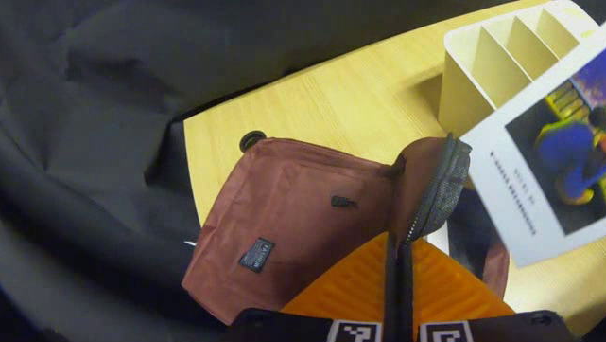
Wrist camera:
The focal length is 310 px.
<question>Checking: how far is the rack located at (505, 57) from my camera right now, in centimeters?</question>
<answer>35.9 centimeters.</answer>
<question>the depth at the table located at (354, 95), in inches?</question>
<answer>24.0 inches.</answer>
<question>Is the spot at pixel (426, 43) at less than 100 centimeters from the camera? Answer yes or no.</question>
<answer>Yes.</answer>
